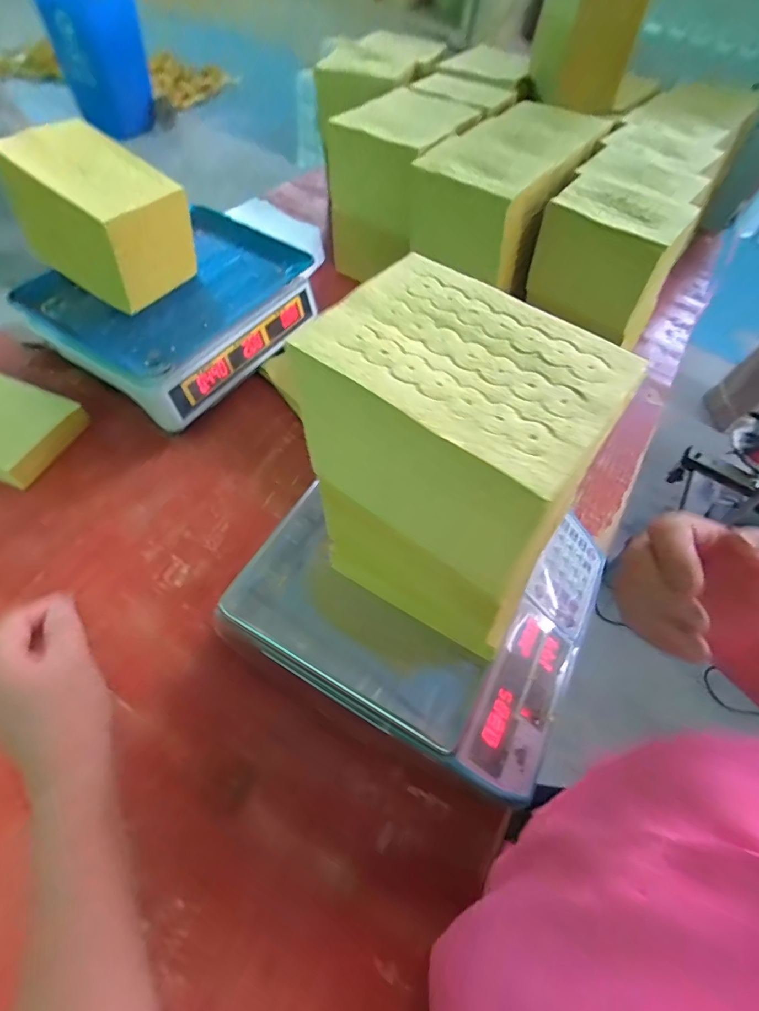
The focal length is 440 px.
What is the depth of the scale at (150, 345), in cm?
63.8
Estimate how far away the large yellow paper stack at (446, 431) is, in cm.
32.0
